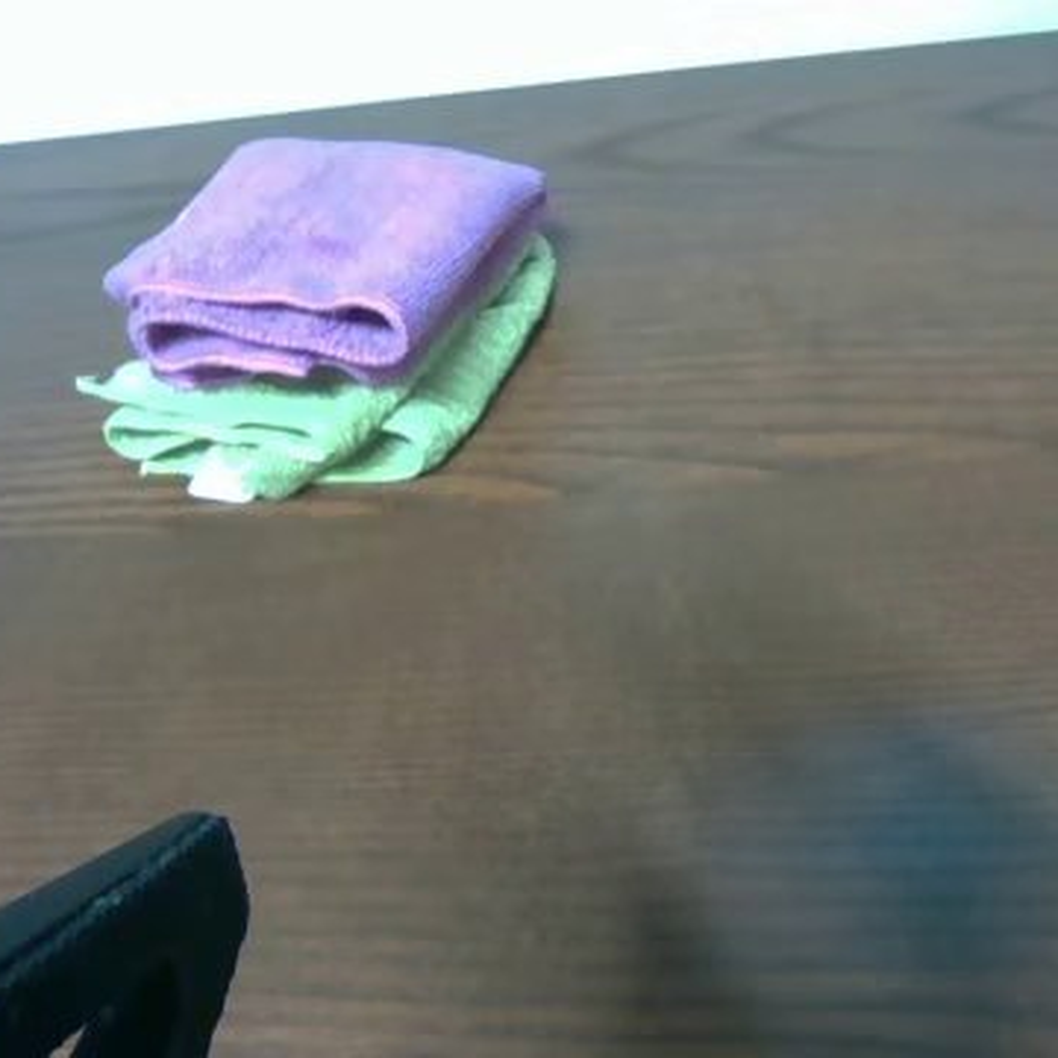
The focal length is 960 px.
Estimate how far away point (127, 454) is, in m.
0.328
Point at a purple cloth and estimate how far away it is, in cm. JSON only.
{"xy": [342, 245], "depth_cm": 31.0}
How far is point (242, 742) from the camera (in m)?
0.261
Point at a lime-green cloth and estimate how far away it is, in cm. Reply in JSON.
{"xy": [268, 436], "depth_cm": 31.1}
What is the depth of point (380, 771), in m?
0.252
